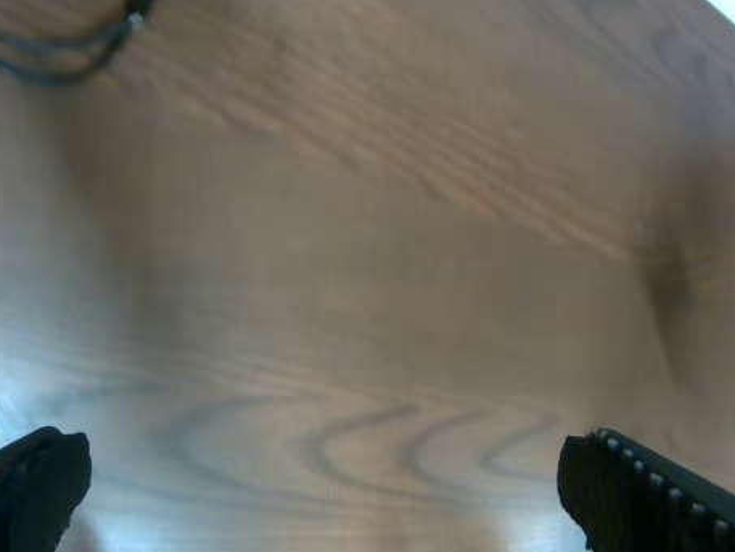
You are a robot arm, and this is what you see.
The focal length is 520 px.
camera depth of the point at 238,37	36 cm
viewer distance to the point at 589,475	10 cm
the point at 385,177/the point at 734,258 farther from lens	the point at 734,258
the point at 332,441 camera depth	41 cm
